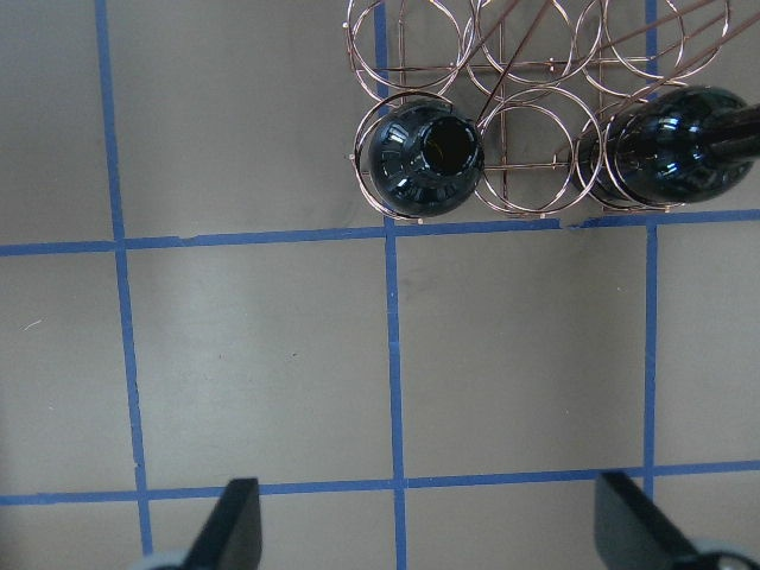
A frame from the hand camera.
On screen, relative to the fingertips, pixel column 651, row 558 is lower.
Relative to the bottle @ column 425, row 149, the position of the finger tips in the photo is lower.
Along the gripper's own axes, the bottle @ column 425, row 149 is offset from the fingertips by 0.2 in right, 4.3 in up and 3.5 in forward.
